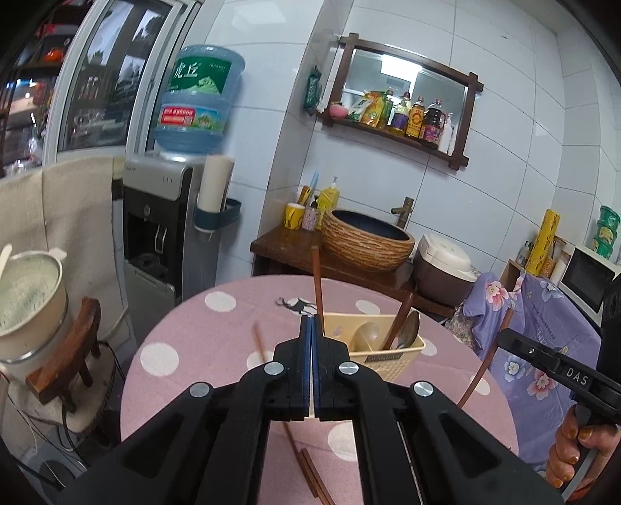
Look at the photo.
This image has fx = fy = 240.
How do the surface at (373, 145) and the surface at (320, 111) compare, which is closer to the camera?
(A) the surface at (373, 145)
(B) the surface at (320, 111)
(B) the surface at (320, 111)
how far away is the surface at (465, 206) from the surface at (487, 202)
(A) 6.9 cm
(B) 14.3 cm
(B) 14.3 cm
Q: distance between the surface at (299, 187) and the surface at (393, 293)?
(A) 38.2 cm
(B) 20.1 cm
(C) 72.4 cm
(C) 72.4 cm
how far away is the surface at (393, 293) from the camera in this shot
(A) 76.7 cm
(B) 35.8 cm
(A) 76.7 cm
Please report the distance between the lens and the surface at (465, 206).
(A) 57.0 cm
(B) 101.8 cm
(B) 101.8 cm
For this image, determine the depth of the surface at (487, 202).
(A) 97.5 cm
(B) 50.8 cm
(A) 97.5 cm
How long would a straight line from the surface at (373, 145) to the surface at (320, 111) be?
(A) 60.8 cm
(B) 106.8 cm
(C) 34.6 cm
(C) 34.6 cm
